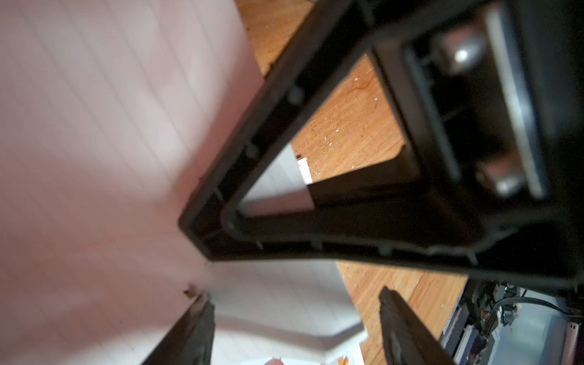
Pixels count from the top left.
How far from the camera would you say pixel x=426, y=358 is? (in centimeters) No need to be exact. 7 centimeters.
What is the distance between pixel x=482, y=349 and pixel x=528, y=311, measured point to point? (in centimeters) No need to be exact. 20 centimeters.
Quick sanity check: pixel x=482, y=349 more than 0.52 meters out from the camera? No.
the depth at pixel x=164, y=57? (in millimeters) 61 millimeters.
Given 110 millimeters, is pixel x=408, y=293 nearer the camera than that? No.
